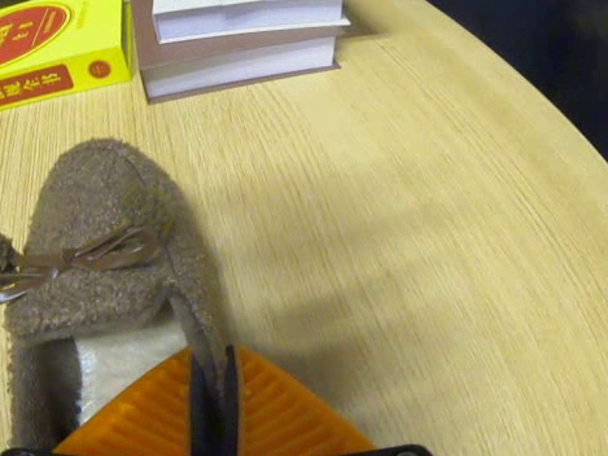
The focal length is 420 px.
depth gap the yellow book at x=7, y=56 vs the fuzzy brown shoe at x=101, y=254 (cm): 13.3
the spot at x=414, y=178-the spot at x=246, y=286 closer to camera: spot at x=246, y=286
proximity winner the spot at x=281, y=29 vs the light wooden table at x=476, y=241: light wooden table at x=476, y=241
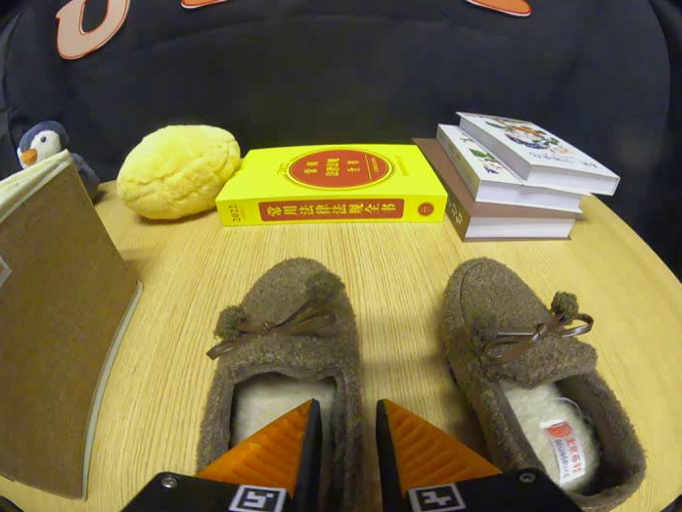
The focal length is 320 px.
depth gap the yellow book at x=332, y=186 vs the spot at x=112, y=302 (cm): 14.3
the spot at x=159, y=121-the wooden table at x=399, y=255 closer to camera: wooden table at x=399, y=255
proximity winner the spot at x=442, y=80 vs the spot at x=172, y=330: spot at x=172, y=330
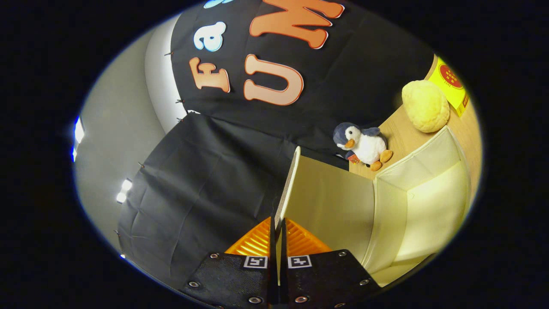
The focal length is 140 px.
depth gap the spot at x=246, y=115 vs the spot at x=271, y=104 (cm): 17.9
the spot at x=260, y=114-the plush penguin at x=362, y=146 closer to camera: plush penguin at x=362, y=146
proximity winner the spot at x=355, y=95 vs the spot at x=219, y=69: spot at x=355, y=95
